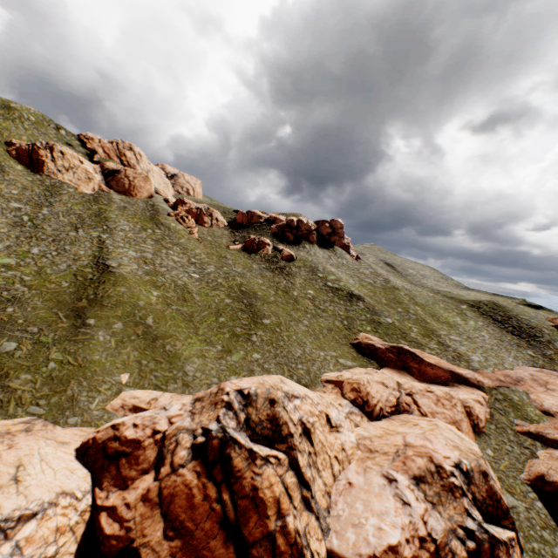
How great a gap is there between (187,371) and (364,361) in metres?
23.8

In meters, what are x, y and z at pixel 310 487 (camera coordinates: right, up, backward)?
(2.14, -14.02, -18.73)

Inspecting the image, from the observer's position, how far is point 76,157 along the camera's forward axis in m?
57.3

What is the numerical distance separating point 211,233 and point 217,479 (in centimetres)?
5272

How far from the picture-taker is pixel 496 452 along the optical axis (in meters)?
29.7

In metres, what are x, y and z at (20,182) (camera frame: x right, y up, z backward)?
(-43.43, 16.19, -46.88)

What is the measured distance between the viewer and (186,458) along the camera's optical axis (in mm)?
17281

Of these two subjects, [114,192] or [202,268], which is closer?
[202,268]

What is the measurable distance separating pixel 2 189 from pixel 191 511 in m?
54.5

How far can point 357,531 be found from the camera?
683 inches

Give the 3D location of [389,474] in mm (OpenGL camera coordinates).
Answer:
(8265, -14667, -20906)

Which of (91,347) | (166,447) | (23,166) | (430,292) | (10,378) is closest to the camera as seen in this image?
(166,447)

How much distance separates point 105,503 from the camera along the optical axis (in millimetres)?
15883

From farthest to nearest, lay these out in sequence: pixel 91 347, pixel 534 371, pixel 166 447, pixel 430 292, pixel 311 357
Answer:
pixel 430 292 > pixel 534 371 > pixel 311 357 > pixel 91 347 > pixel 166 447

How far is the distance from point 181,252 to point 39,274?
2050 cm

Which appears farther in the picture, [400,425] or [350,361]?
[350,361]

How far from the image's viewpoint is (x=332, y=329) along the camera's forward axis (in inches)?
1727

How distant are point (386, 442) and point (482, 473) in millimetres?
6880

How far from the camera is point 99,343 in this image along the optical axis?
2822 centimetres

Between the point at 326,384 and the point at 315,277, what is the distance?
1085 inches

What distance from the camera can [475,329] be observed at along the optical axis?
179 feet

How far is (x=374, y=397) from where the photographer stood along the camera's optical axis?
29.2 meters

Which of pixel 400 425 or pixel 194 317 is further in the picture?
pixel 194 317
